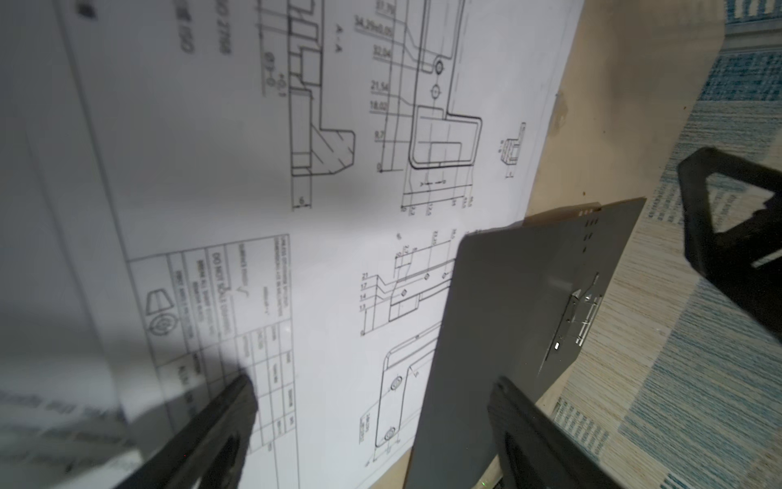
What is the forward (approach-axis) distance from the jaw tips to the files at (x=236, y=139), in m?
Estimated 0.012 metres.
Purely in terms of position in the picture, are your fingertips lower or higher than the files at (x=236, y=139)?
The fingertips are lower in the picture.
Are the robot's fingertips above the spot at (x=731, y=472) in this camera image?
Yes.
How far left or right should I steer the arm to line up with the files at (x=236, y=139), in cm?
3.5 centimetres to the left, more or less.
